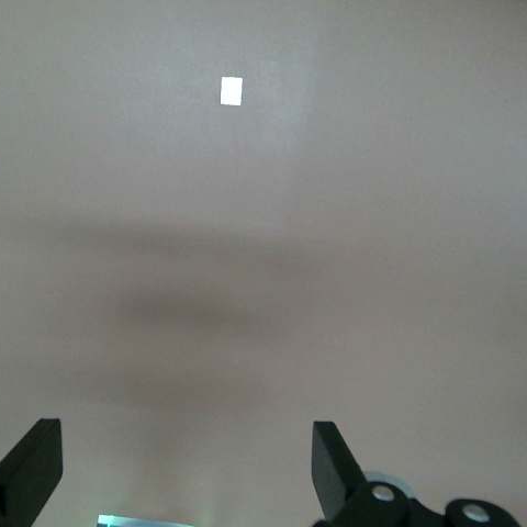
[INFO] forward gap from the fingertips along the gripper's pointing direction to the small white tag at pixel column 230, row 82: 0.36 metres
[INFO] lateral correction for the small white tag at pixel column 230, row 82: right
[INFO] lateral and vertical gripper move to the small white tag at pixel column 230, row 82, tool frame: right: 0.03 metres, up: 0.25 metres
